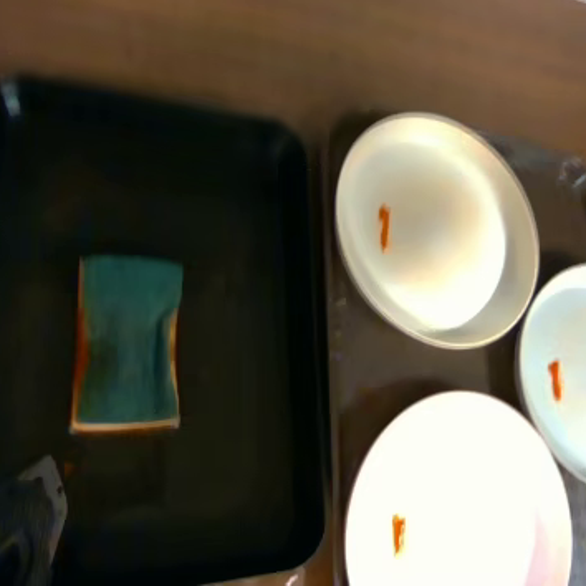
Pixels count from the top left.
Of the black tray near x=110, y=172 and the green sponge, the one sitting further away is the black tray.
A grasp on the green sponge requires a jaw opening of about five centimetres.
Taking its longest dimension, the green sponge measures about nine centimetres.
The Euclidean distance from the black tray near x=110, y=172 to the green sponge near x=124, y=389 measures fourteen centimetres.
